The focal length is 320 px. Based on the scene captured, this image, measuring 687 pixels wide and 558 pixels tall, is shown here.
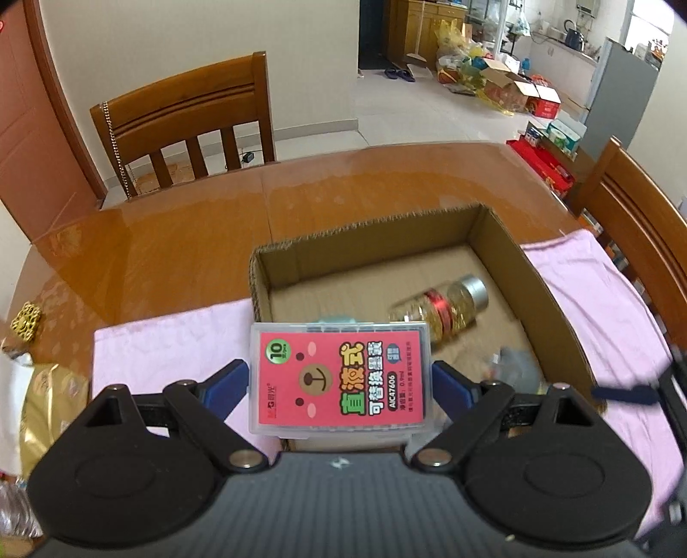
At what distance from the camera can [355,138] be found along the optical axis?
1.93m

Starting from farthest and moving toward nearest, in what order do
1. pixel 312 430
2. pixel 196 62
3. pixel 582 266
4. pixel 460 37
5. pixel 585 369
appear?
1. pixel 460 37
2. pixel 196 62
3. pixel 582 266
4. pixel 585 369
5. pixel 312 430

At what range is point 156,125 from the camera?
1.718 ft

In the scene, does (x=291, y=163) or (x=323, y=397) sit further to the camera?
(x=291, y=163)

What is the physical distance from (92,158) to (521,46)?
489.8 centimetres

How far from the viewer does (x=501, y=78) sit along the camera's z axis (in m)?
2.20

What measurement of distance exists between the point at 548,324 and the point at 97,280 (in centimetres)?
53.6

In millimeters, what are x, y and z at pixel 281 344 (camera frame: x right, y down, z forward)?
(-27, 25, 144)

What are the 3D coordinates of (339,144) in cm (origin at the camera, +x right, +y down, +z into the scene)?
(-0.1, -91.9, 189.2)

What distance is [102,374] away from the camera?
273 mm

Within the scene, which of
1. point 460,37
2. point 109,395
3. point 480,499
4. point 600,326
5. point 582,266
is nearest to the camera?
point 480,499

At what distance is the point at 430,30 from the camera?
8.327 ft

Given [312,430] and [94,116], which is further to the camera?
[94,116]

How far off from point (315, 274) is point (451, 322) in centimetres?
14.4

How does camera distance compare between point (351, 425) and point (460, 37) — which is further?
point (460, 37)

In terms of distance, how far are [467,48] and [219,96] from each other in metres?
3.42

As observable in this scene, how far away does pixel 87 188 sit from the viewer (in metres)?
1.51

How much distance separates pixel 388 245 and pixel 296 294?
0.11 m

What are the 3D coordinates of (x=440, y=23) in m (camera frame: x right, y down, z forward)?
(1.097, -2.876, 2.444)

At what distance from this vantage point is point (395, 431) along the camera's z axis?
0.13m

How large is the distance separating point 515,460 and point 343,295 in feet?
0.89

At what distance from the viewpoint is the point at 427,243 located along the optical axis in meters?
0.34

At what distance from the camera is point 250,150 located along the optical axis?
6.217 ft
